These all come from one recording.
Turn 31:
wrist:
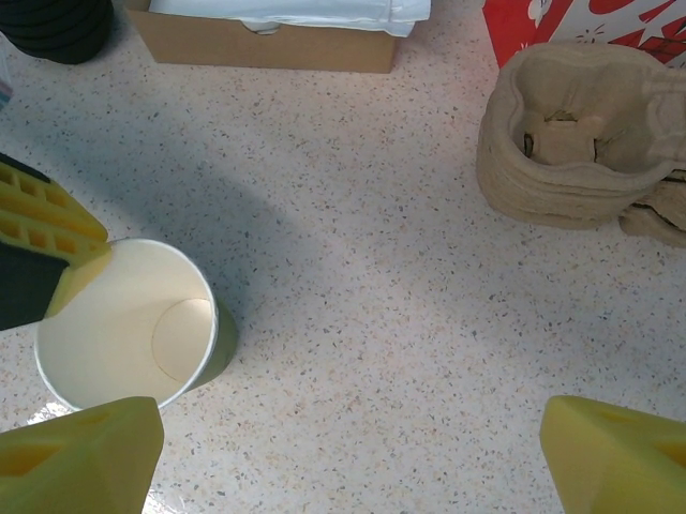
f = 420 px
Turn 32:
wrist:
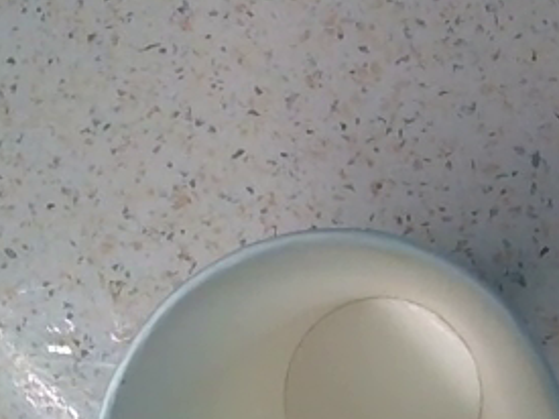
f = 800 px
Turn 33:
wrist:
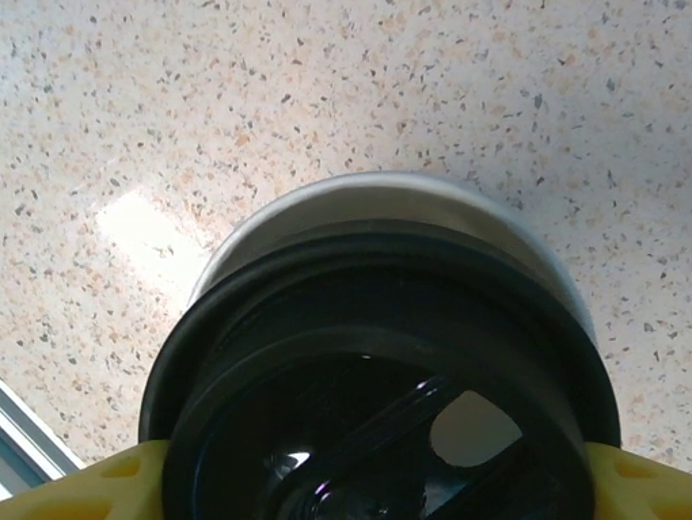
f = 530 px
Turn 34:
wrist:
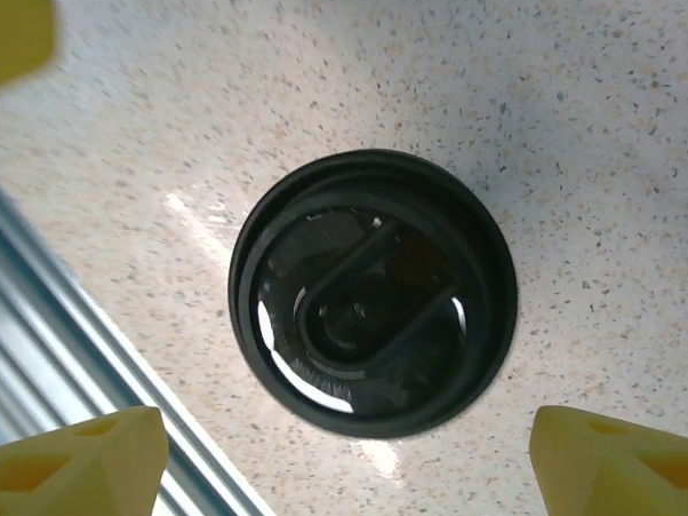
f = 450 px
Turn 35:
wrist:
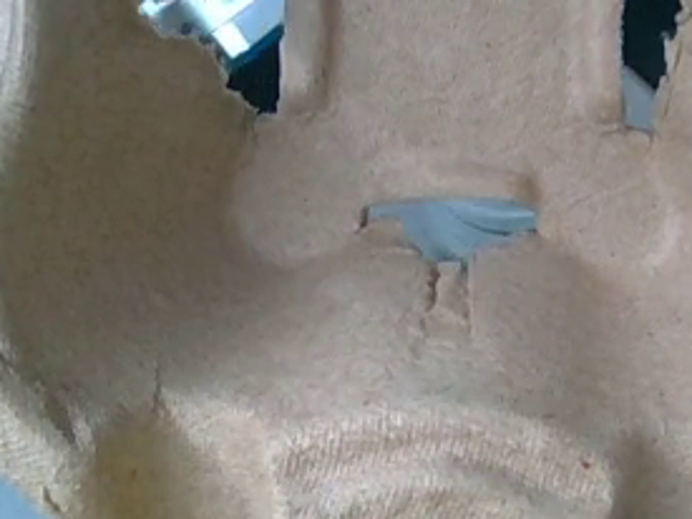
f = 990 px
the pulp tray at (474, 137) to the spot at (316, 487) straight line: 2 inches
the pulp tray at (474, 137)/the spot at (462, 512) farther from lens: The pulp tray at (474, 137)
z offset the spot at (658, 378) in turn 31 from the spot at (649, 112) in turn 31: 2 inches
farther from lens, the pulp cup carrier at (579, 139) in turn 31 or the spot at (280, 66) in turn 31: The spot at (280, 66) in turn 31
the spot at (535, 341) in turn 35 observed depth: 4 inches
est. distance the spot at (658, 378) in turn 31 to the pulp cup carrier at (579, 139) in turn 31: 7 inches
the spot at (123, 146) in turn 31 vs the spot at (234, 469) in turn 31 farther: The spot at (123, 146) in turn 31
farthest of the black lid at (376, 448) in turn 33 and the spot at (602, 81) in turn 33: The spot at (602, 81) in turn 33
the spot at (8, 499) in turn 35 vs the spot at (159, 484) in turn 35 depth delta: 21 inches
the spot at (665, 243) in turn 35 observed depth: 4 inches
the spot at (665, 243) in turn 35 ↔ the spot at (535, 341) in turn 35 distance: 1 inch
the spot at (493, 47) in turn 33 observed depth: 8 inches
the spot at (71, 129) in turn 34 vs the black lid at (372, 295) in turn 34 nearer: The black lid at (372, 295) in turn 34
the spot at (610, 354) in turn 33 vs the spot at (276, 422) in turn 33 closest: The spot at (276, 422) in turn 33
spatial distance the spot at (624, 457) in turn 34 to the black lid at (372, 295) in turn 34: 3 inches
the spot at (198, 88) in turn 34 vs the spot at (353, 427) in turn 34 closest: The spot at (353, 427) in turn 34
